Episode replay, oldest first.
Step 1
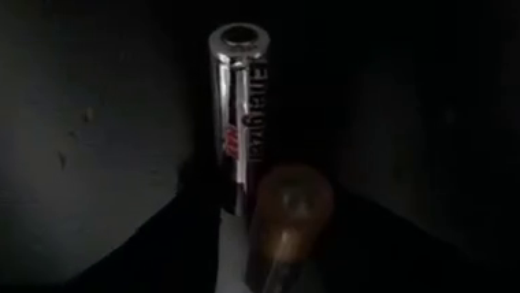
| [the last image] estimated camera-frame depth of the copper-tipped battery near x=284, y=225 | 0.09 metres |
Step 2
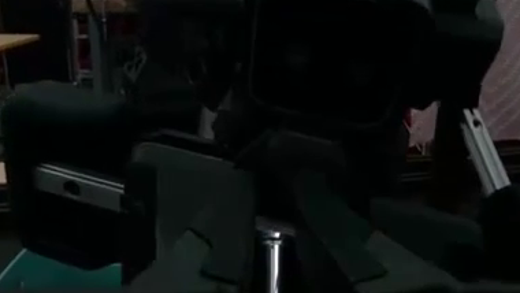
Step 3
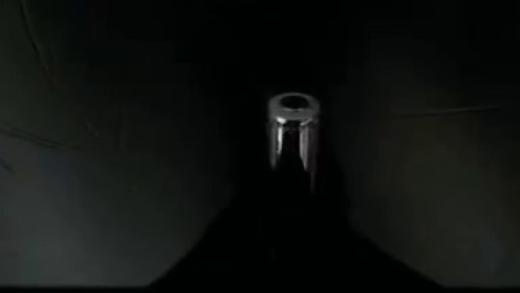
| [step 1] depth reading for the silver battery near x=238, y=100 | 0.08 metres |
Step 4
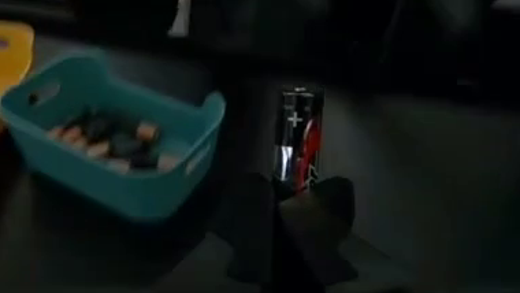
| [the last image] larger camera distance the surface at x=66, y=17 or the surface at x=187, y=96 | The surface at x=66, y=17 |
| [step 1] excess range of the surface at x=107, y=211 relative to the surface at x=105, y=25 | 0.04 metres |
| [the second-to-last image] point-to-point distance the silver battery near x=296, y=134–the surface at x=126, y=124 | 0.03 metres |
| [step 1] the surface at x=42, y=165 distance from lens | 0.10 metres |
